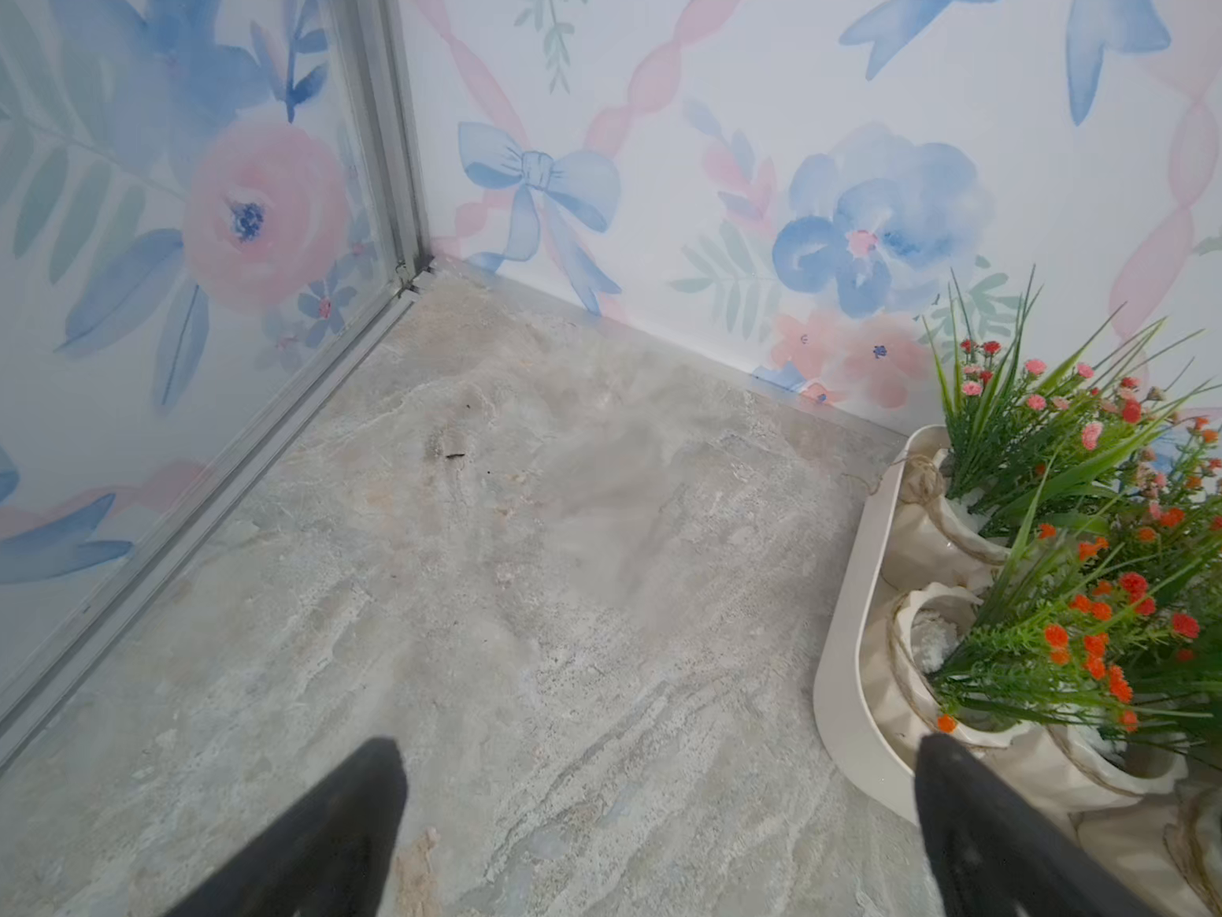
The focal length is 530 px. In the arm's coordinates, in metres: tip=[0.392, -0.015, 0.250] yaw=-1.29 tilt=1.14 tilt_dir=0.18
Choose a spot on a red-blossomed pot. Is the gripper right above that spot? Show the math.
Red-blossomed pot: pixel (935, 549)
Where the gripper would land: (562, 843)
Gap right in the picture ~ 0.230 m
Gap up in the picture ~ 0.155 m
Picture right, in the arm's axes = (cos(yaw), sin(yaw)) = (cos(-1.29), sin(-1.29)) = (0.277, -0.961)
Picture up, in the arm's axes = (-sin(yaw), cos(yaw)) = (0.961, 0.277)
Move = gap right * picture right + gap up * picture up = 0.230 * (0.277, -0.961) + 0.155 * (0.961, 0.277) = (0.213, -0.178) m
Goal = tip + move = (0.392, -0.015) + (0.213, -0.178) = (0.605, -0.193) m
Distance to move = sqrt(0.213**2 + (-0.178)**2) = 0.278 m
Lined up (within 0.02 m)? 0.278 >= 0.02, so no
